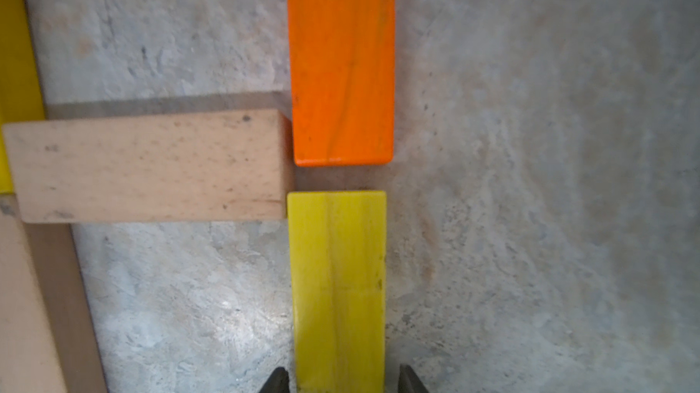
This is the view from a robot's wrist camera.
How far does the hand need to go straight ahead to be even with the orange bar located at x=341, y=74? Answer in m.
0.019 metres.
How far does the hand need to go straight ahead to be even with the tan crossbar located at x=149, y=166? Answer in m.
0.016 metres.
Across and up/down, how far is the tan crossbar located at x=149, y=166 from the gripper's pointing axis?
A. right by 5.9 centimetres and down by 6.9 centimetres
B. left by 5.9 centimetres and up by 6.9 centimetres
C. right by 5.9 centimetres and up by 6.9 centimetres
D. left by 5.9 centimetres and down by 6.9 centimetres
B
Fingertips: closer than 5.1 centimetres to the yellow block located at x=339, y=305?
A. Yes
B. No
A
